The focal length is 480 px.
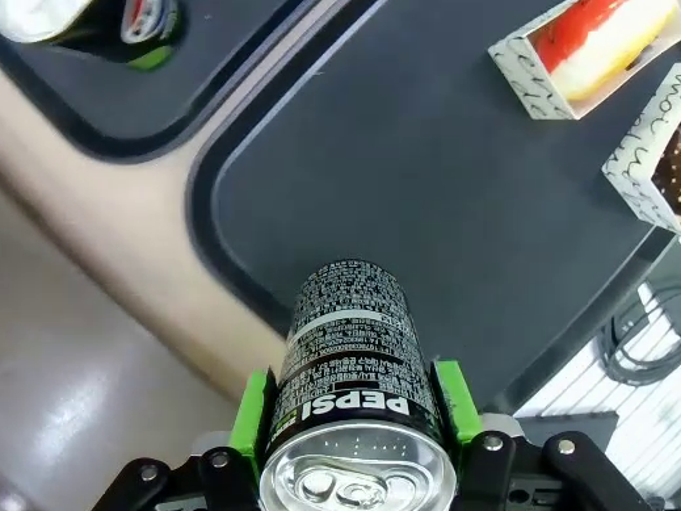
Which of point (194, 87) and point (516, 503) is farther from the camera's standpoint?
point (194, 87)

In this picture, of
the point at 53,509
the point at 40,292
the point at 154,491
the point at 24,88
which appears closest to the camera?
the point at 154,491

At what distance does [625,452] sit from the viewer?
534 millimetres

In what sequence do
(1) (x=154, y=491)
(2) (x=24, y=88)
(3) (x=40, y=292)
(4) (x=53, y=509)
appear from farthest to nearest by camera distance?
(4) (x=53, y=509) → (3) (x=40, y=292) → (2) (x=24, y=88) → (1) (x=154, y=491)

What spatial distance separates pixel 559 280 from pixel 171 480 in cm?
27.5

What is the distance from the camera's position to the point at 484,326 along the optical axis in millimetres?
300

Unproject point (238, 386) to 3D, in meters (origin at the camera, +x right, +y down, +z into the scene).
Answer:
(-0.068, 0.088, 0.304)

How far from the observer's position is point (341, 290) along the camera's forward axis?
165 millimetres

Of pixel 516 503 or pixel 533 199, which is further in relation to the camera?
pixel 533 199

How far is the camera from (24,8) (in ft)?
0.43

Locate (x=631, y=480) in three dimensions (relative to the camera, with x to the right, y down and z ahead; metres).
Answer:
(0.429, 0.332, 0.553)

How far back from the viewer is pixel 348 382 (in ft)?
0.37

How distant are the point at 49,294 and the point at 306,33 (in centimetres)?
23.5

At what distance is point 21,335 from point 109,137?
160 mm

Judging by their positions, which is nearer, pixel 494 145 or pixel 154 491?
pixel 154 491

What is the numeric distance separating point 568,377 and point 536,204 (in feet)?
1.00

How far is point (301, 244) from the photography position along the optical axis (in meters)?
0.28

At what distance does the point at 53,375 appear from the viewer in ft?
0.97

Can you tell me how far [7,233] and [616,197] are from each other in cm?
41.2

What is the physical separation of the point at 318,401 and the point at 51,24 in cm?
15.6

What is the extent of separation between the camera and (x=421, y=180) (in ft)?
0.90

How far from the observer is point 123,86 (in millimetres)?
249

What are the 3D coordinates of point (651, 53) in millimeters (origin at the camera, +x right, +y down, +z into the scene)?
(175, -113, 210)
